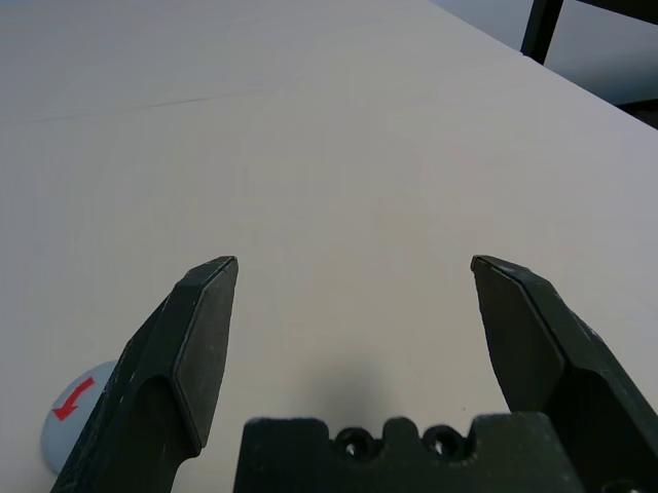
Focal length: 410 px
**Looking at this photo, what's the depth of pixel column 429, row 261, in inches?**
8.7 inches.

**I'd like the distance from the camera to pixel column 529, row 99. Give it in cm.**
Estimated at 36.1 centimetres.

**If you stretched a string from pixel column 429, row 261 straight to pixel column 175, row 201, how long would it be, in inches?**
My estimate is 6.8 inches.

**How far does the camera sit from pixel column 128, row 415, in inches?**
The depth is 2.6 inches.

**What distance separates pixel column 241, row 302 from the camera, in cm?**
About 20.7 centimetres from the camera.

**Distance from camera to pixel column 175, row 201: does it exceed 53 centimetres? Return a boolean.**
False

